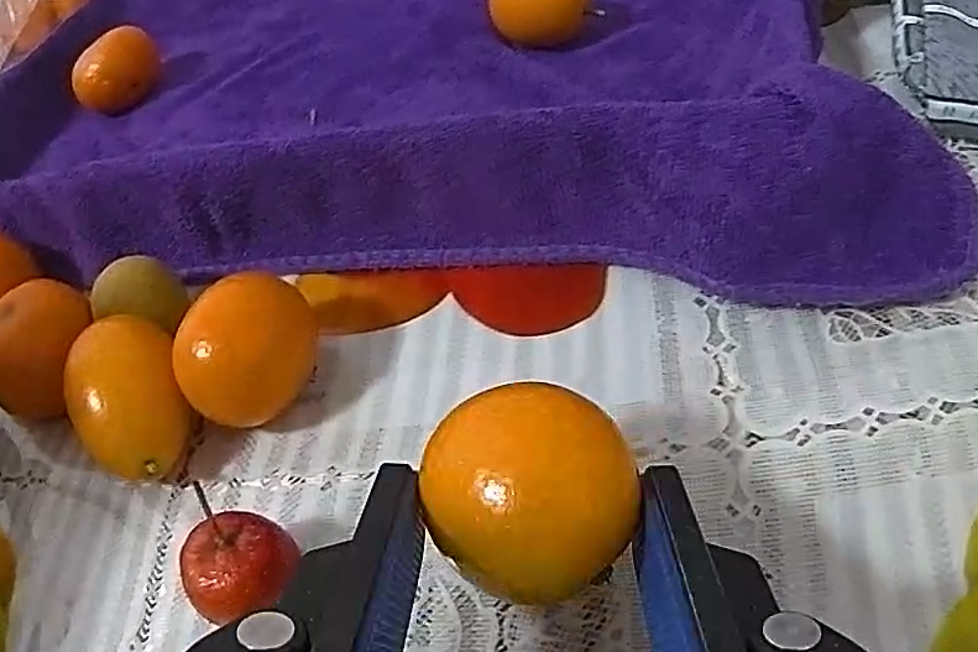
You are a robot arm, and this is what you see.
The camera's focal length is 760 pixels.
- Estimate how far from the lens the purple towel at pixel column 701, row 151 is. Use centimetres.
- Approx. 15.2 centimetres
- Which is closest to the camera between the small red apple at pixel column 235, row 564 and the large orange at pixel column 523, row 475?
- The large orange
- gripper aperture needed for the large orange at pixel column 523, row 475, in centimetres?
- Approx. 3.2 centimetres
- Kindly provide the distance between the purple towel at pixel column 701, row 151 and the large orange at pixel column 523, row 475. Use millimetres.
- Approx. 82 millimetres
